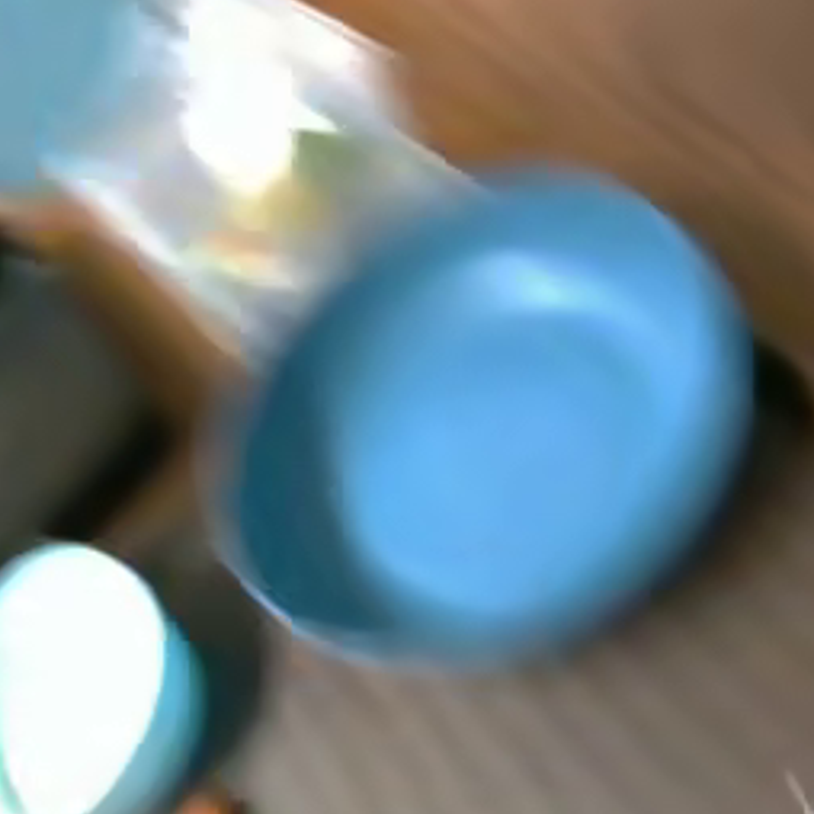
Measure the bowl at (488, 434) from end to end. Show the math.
True size ≈ 19.7 cm
Opposite edges: (331, 645), (664, 219)
Size in pixels = √((664 − 331)² + (645 − 219)²) = 541 px
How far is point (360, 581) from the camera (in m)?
0.418
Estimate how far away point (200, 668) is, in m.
0.444
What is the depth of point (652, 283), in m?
0.382
